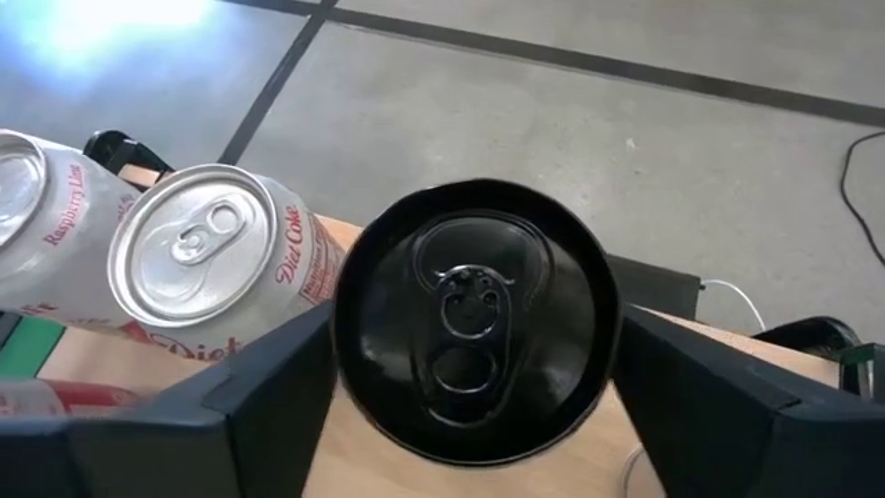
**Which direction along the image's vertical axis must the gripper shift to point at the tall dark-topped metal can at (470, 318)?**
Up

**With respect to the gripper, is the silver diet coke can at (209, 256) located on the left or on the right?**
Left

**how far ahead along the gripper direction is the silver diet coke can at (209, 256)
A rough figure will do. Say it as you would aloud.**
One inch

